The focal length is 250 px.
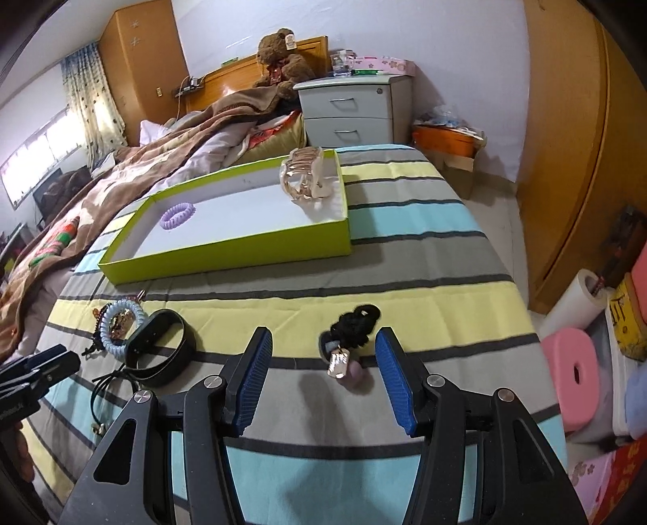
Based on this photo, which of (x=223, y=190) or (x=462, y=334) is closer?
(x=462, y=334)

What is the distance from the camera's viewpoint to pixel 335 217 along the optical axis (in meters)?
0.23

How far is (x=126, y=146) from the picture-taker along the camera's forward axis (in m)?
1.70

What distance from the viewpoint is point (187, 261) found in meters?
0.19

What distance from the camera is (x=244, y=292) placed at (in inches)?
7.18

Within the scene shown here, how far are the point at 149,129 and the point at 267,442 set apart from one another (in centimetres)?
225.9

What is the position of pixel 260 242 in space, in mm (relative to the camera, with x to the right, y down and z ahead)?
(-45, -21, 179)

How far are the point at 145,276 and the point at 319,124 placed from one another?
0.96 metres

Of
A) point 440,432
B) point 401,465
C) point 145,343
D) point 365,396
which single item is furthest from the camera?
point 145,343

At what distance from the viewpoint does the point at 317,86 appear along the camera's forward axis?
0.78 meters

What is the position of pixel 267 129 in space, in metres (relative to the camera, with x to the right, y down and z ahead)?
(-0.225, -0.598, 0.906)

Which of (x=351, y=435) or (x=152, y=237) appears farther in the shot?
(x=152, y=237)

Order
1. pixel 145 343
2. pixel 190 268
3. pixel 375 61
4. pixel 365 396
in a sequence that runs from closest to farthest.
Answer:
pixel 365 396, pixel 145 343, pixel 190 268, pixel 375 61

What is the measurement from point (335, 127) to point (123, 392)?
3.437 feet

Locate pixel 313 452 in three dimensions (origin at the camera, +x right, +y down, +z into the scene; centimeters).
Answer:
(-0.4, 9.2, 10.2)

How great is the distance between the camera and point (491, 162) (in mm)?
1016

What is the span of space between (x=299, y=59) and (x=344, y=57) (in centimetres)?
22.7

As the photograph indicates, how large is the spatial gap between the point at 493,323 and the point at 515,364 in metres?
0.03

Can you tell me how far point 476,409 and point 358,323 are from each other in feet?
0.24

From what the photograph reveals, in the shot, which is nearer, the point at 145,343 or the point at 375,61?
the point at 145,343

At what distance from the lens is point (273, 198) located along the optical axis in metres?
0.27

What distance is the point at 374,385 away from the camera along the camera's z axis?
4.82 inches

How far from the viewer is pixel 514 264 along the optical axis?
2.420 feet
